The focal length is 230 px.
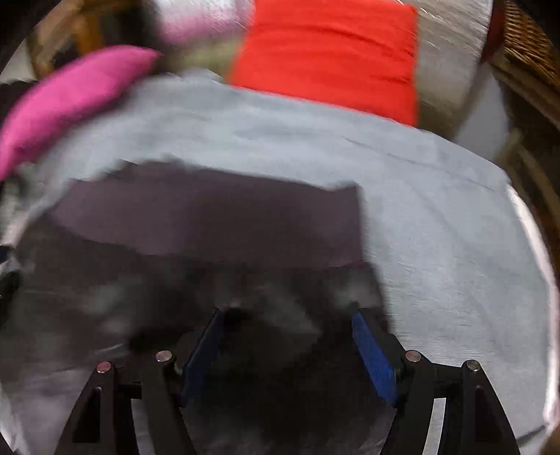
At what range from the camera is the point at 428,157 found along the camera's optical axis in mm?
244

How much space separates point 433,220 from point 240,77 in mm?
384

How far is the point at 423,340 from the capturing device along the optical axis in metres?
0.13

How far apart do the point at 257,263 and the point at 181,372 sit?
0.09 metres

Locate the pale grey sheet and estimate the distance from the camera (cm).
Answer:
(447, 220), 19.5 cm

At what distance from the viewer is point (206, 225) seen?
6.46 inches

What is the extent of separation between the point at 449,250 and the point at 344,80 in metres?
0.29

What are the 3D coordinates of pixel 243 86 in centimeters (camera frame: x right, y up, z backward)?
(-6.5, 25.4, -34.1)

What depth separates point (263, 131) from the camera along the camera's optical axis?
262mm

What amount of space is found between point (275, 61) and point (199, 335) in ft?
1.37

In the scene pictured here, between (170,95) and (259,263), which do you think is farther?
(170,95)

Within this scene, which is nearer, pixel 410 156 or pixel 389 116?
pixel 410 156

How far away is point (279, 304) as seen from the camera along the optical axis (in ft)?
0.44

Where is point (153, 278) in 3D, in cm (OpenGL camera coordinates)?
(-9.0, -3.4, -13.8)

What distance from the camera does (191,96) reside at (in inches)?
10.55

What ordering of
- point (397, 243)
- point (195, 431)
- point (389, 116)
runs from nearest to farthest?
1. point (195, 431)
2. point (397, 243)
3. point (389, 116)

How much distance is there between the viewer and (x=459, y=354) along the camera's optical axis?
0.12 meters

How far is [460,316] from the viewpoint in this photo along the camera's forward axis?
0.14 meters
